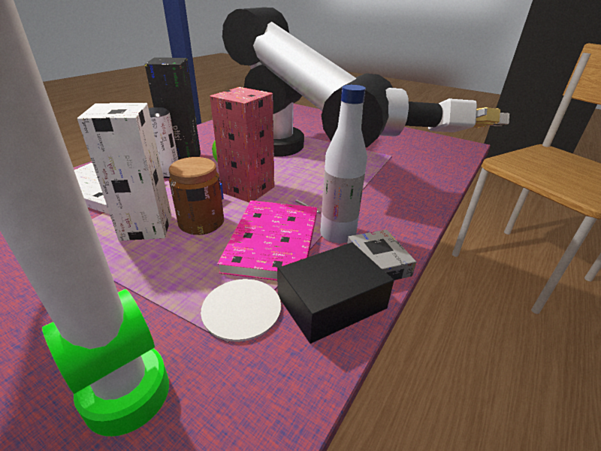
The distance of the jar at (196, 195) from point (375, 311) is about 30.3 centimetres.
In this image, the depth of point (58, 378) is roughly 35.7 centimetres.
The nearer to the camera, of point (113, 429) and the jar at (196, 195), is point (113, 429).
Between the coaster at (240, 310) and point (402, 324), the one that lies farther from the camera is point (402, 324).
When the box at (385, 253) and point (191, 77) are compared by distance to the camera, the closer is the box at (385, 253).
